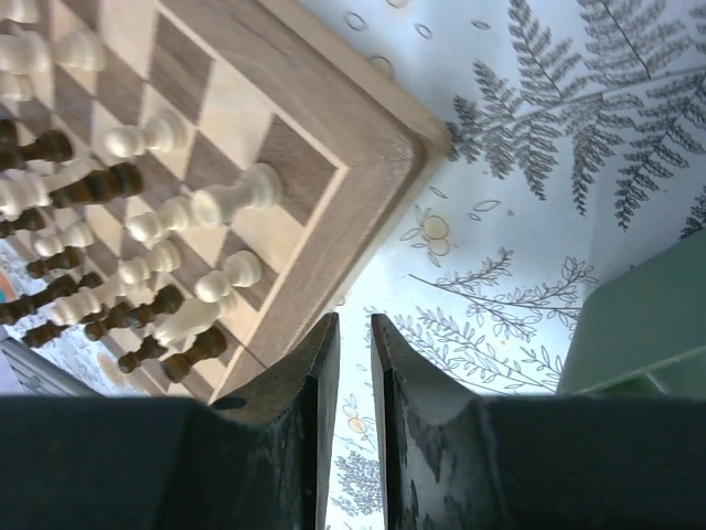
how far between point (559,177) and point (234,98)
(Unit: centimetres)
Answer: roughly 11.6 cm
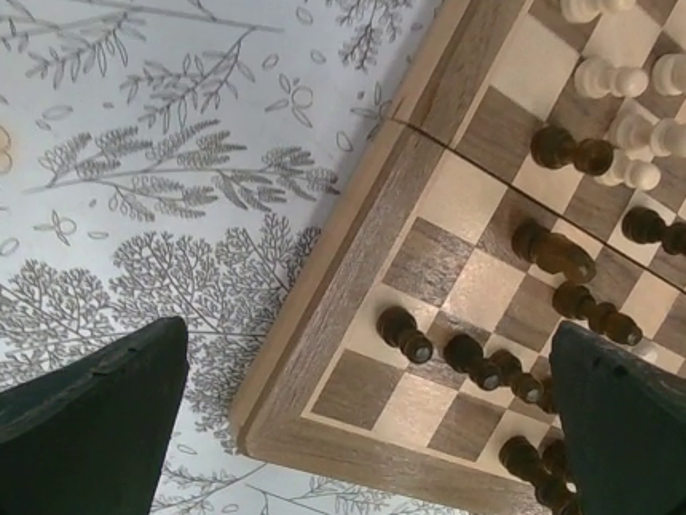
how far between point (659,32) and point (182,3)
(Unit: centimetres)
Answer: roughly 19.1 cm
